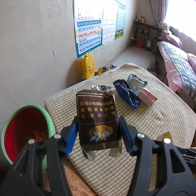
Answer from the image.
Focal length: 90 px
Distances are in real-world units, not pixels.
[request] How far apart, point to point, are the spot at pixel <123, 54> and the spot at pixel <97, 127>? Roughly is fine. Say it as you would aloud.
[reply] seventy-one inches
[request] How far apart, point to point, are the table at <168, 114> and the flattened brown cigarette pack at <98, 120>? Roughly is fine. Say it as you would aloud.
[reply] thirteen inches
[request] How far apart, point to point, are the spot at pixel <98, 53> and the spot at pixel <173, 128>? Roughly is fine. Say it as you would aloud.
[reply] thirty-six inches
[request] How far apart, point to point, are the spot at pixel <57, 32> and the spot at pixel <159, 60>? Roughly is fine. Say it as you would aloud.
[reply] sixty-seven inches
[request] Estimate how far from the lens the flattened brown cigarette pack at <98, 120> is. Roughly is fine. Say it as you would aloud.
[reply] four inches
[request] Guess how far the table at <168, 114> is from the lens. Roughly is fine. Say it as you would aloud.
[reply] eleven inches
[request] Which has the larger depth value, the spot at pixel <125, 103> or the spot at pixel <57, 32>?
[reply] the spot at pixel <57, 32>
